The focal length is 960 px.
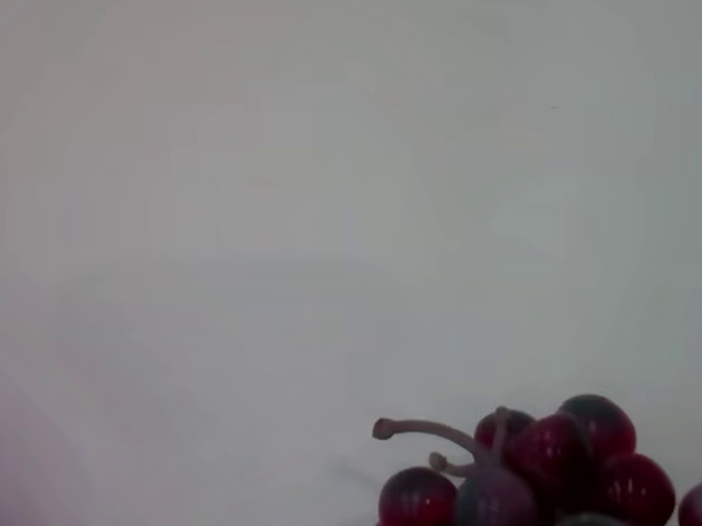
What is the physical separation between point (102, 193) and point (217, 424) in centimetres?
10.6

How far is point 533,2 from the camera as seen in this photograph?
379 millimetres

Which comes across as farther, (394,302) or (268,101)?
(268,101)

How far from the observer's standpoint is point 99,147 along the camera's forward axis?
0.347 m

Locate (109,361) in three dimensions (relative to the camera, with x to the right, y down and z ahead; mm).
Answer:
(-70, 28, 283)

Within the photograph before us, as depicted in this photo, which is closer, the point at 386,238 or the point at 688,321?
the point at 688,321

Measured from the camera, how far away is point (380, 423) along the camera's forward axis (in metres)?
0.257

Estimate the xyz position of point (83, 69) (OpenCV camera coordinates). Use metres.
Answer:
(-0.105, -0.076, 0.378)

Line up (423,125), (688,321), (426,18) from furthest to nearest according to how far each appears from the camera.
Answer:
(426,18) → (423,125) → (688,321)

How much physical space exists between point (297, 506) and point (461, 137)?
14.4 cm

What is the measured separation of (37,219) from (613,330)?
0.189 metres

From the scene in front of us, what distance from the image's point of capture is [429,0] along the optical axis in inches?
15.21

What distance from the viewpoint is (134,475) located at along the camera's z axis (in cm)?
25.7

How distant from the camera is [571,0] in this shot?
0.378 m

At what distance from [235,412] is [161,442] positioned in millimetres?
21

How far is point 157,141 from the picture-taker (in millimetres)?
346

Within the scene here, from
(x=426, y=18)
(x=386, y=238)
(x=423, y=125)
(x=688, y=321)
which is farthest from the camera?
(x=426, y=18)

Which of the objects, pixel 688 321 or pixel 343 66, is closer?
pixel 688 321

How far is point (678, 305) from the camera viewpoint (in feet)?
0.909

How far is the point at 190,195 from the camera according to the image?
12.83 inches

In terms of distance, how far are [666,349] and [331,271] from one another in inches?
3.92

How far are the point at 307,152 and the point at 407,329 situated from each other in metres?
0.085

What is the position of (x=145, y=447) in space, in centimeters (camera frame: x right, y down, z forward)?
(-5.5, 4.9, 26.3)
